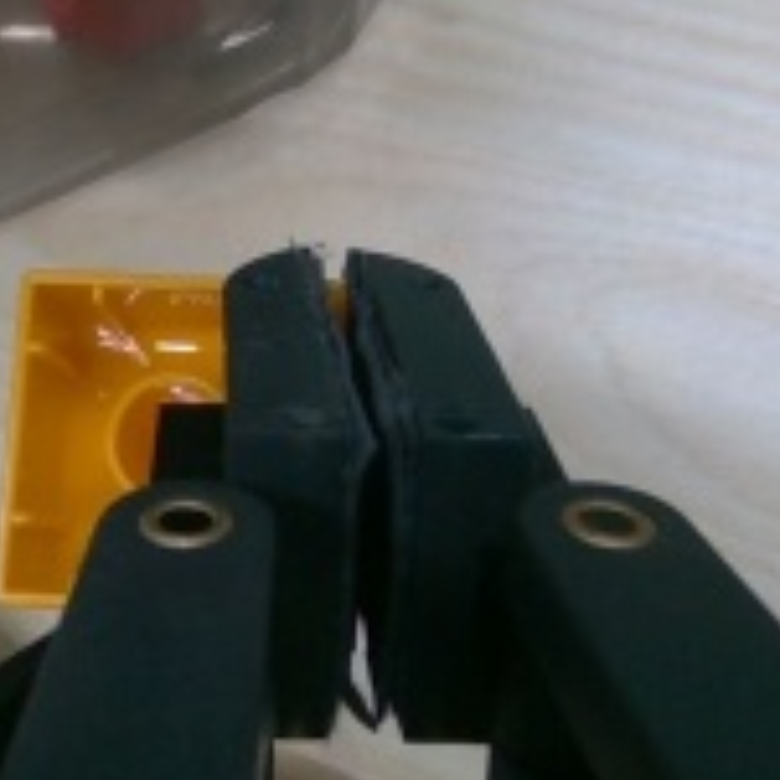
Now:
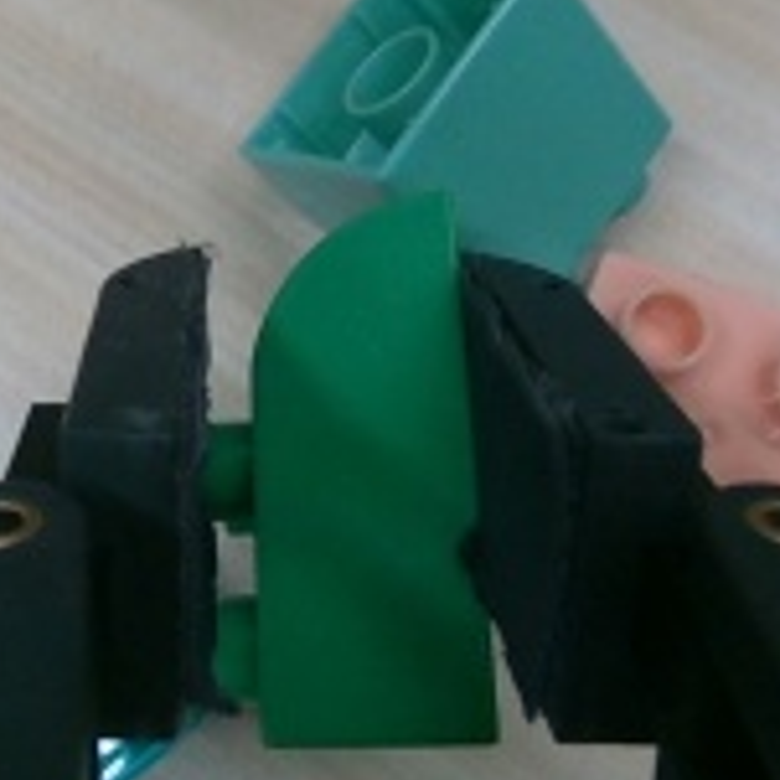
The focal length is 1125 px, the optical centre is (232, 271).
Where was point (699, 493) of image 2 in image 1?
on the gripper
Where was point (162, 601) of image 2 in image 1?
on the gripper
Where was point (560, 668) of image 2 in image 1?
on the gripper
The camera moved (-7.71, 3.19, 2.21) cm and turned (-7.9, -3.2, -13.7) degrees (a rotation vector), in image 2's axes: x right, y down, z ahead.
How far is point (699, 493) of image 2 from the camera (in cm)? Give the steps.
In image 1: it moves with the camera, so can't triangulate
Estimated depth ≈ 7.3 cm
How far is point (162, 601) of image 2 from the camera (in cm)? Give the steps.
In image 1: it moves with the camera, so can't triangulate
Estimated depth ≈ 7.6 cm
